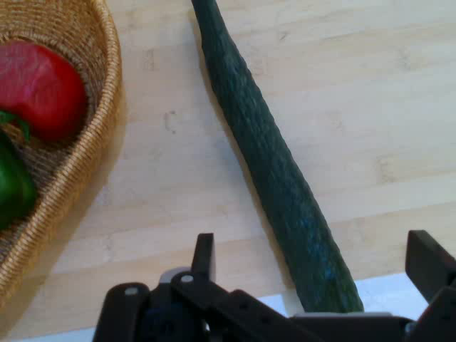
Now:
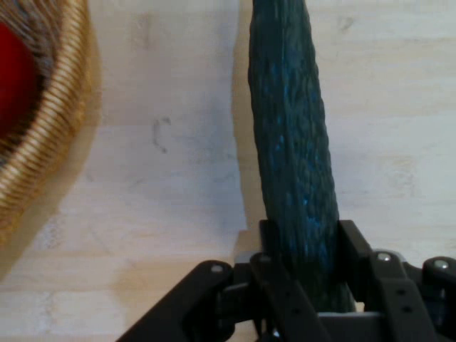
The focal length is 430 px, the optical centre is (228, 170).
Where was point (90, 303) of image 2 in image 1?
[137, 237]
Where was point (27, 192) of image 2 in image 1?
[95, 148]
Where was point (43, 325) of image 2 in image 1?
[106, 257]
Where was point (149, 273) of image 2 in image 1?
[175, 211]
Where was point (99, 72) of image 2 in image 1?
[122, 90]
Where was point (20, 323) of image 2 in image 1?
[90, 258]
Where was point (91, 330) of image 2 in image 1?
[140, 254]
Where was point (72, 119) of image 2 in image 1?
[116, 104]
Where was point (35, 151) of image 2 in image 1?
[99, 119]
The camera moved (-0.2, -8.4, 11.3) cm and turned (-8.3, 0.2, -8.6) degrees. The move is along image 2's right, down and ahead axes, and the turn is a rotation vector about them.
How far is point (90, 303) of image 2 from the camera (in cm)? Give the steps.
Match in image 1: (137, 237)
Lens distortion: small
Without the rotation = (137, 237) rotated by (8.3, -0.2, 8.6) degrees = (132, 160)
Disparity in y = 160 - 303 = -143 px
Pixels from centre = 160 - 170 = -10 px
Depth = (focal length * move down - pixels from centre * move ahead) / disparity = (430 * (-8.4) - (-10) * 11.3) / (-143) = (-3612 - (-113)) / (-143) = -3499 / (-143) = 24.5 cm
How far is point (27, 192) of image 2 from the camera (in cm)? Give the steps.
Match in image 1: (95, 148)
Lens distortion: small
Without the rotation = (95, 148) rotated by (8.3, -0.2, 8.6) degrees = (100, 64)
Disparity in y = 64 - 192 = -128 px
Pixels from centre = 64 - 170 = -106 px
Depth = (focal length * move down - pixels from centre * move ahead) / disparity = (430 * (-8.4) - (-106) * 11.3) / (-128) = (-3612 - (-1197.8)) / (-128) = -2414.2 / (-128) = 18.9 cm
